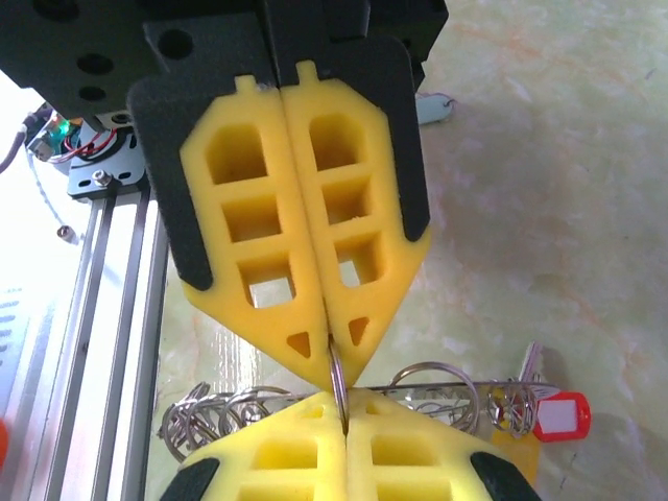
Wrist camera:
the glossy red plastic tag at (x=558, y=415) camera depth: 19 centimeters
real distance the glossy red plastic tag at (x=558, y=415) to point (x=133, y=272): 28 centimeters
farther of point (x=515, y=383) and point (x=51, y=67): point (x=515, y=383)
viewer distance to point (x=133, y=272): 29 centimeters
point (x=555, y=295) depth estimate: 23 centimeters
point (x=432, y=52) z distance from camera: 33 centimeters
